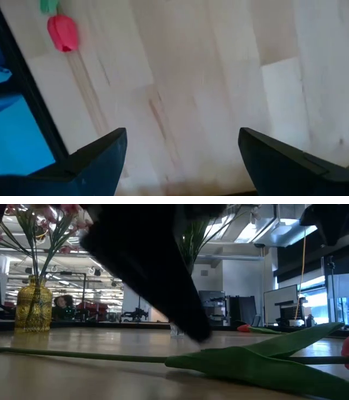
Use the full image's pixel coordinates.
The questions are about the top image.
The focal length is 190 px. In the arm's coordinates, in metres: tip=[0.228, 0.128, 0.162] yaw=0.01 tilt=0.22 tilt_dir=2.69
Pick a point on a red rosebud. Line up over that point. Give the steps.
Red rosebud: pixel (62, 32)
Going straight down, the gripper lands at: (196, 86)
Offset right in the picture ~ -0.176 m
Offset up in the picture ~ 0.073 m
Picture right, in the arm's axes = (cos(yaw), sin(yaw)) = (cos(0.01), sin(0.01)) = (1.000, 0.010)
Picture up, in the arm's axes = (-sin(yaw), cos(yaw)) = (-0.010, 1.000)
Move = offset right * picture right + offset up * picture up = -0.176 * (1.000, 0.010) + 0.073 * (-0.010, 1.000) = (-0.177, 0.071) m
Goal = tip + move = (0.228, 0.128) + (-0.177, 0.071) = (0.051, 0.199) m
Length of the move = sqrt((-0.177)**2 + 0.071**2) = 0.191 m
Already lined up (within 0.02 m)? 0.191 >= 0.02, so no
